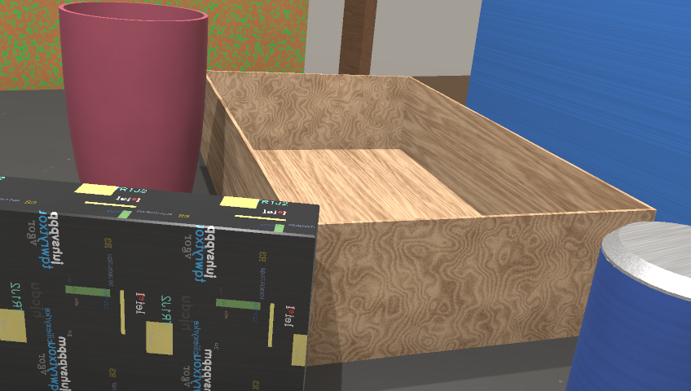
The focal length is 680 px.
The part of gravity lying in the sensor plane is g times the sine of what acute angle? around 69 degrees
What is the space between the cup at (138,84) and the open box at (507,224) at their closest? around 2 centimetres
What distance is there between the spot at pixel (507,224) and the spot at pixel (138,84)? around 25 centimetres
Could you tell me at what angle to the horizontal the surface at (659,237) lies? around 0 degrees
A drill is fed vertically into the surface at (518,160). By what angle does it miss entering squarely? around 90 degrees
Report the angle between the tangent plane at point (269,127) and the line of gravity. around 0 degrees
